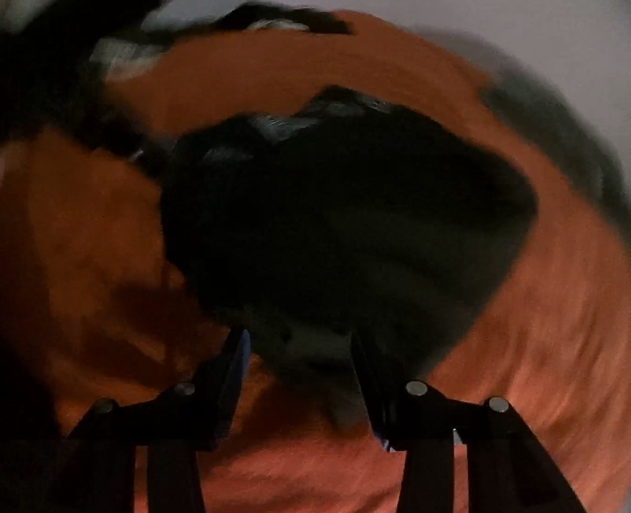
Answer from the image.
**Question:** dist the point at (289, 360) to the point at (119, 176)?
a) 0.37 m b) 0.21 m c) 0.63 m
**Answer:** b

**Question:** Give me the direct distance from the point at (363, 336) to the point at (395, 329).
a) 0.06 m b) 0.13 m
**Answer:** a

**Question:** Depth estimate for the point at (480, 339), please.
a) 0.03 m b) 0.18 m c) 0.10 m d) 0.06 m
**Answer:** b

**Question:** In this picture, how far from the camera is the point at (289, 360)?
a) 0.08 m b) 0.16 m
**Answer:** b

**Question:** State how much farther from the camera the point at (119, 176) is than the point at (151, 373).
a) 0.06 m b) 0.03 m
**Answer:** a

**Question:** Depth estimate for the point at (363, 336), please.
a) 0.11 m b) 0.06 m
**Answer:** a

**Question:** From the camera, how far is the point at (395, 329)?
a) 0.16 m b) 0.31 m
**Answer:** a

